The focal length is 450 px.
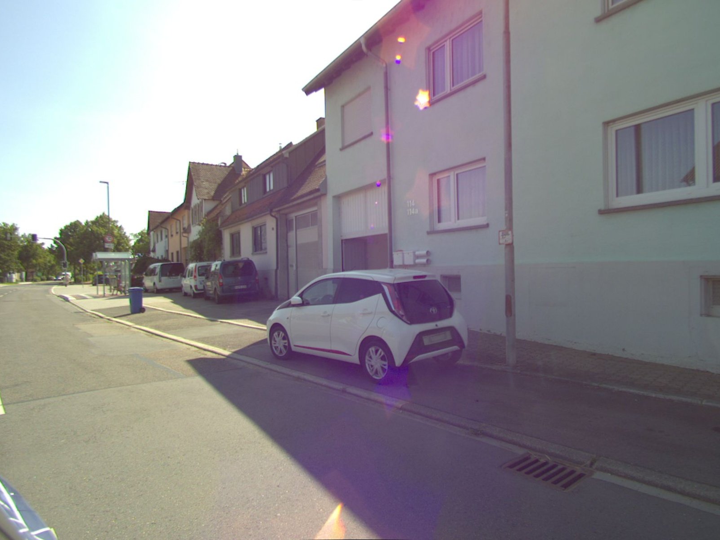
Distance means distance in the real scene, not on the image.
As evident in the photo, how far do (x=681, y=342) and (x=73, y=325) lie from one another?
42.5 feet

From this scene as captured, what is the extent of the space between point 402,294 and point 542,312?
10.8 feet

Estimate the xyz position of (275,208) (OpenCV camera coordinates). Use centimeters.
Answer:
(-360, -256, 1904)

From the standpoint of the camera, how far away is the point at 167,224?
160 feet

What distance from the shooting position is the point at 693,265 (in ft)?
19.2

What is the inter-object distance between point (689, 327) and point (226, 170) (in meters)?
33.1

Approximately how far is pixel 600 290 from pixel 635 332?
0.76m

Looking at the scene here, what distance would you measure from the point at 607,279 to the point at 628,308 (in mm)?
508

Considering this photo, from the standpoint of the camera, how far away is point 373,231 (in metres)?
15.7

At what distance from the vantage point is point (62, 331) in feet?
34.2

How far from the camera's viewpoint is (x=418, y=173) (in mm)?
10719

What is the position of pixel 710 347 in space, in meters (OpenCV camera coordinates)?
(4.41, 0.95, 5.66)

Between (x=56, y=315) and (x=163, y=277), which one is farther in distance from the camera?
(x=163, y=277)

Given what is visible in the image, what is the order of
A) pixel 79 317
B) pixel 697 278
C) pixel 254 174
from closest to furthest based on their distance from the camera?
pixel 697 278, pixel 79 317, pixel 254 174

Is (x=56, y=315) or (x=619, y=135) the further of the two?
(x=56, y=315)

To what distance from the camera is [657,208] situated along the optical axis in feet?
20.4

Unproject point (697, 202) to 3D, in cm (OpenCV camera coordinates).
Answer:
(436, -84, 579)

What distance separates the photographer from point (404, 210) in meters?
11.2

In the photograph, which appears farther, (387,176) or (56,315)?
(56,315)

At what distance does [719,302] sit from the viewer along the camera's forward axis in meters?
5.59

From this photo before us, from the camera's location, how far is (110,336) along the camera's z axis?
9554 mm

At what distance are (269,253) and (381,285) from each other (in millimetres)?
14830

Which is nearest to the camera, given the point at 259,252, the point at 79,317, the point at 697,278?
the point at 697,278
